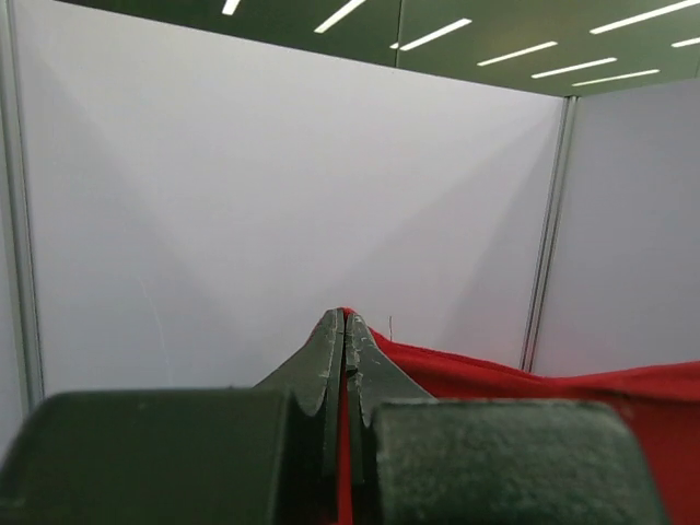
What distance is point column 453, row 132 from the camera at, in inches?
Somewhere near 38.3 inches.
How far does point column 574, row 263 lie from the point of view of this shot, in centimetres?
Approximately 108.0 centimetres.
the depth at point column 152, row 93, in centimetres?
74.1 centimetres, roughly.
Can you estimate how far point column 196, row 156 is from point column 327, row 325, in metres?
Just about 0.751 metres.
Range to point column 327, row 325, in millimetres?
Close to 133 millimetres.
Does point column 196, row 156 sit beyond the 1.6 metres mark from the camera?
Nope
